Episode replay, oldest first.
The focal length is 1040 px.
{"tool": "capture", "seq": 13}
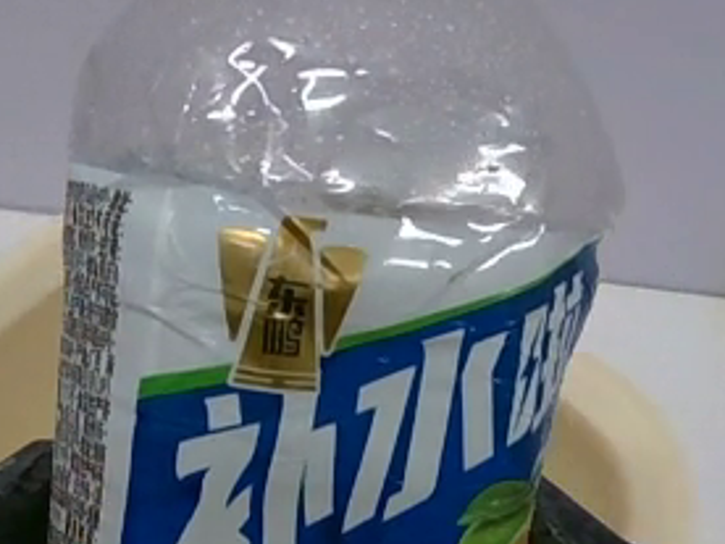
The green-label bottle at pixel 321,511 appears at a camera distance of ten centimetres.
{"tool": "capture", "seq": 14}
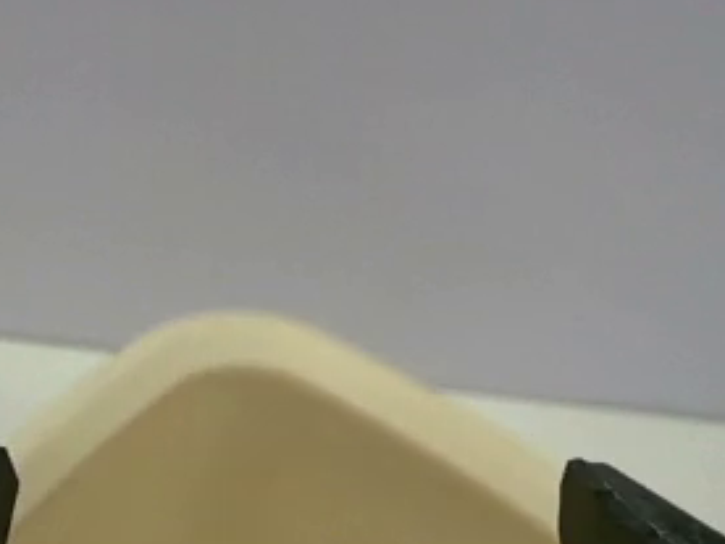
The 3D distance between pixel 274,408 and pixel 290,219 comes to twenty-five centimetres.
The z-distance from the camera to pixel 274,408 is thirty-two centimetres.
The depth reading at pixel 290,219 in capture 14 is fifty-five centimetres.
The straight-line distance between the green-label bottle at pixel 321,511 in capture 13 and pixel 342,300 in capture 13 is two centimetres.
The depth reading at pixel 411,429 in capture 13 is ten centimetres.
